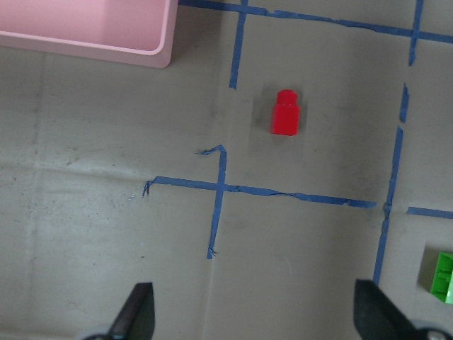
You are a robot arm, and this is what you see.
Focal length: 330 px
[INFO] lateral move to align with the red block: Right by 62 mm.
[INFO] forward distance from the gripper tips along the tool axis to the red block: 271 mm.
